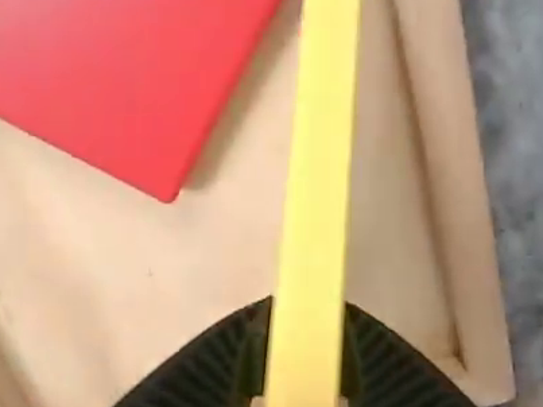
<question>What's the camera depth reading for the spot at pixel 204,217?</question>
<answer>Approximately 136 millimeters.</answer>
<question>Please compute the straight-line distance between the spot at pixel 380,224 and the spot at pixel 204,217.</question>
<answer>About 39 millimeters, straight-line.</answer>
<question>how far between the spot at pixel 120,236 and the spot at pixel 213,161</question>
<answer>Looks like 28 millimeters.</answer>
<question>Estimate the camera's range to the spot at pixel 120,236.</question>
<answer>I'd estimate 139 millimeters.</answer>
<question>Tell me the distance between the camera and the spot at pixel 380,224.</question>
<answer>Maybe 134 millimeters.</answer>
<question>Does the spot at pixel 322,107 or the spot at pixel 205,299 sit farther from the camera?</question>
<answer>Probably the spot at pixel 205,299.</answer>
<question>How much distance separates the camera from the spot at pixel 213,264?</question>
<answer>Roughly 140 millimeters.</answer>
